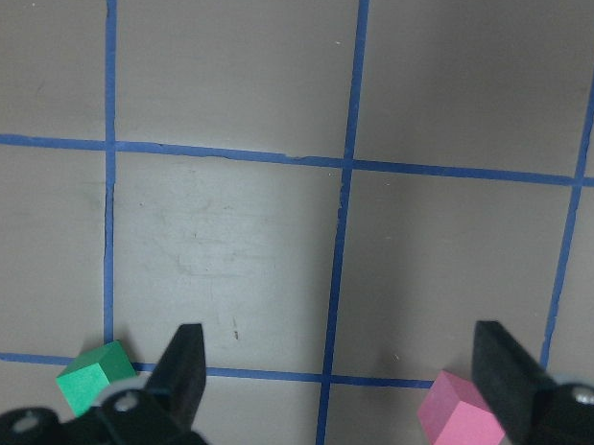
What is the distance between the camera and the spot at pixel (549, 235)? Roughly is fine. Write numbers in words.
Forty-seven centimetres.
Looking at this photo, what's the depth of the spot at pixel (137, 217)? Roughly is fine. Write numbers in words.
Forty-six centimetres.
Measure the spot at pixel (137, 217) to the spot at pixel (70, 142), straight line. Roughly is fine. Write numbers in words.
Ten centimetres.
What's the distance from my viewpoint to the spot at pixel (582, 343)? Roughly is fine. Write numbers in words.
Forty-nine centimetres.
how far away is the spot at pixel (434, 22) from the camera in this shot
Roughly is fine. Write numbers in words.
Forty-three centimetres.
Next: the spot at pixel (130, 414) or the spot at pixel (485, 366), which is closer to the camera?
The spot at pixel (130, 414).
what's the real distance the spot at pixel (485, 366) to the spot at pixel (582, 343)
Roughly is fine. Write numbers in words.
Forty-five centimetres.
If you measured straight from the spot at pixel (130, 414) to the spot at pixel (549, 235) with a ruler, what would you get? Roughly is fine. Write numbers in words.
Forty-eight centimetres.
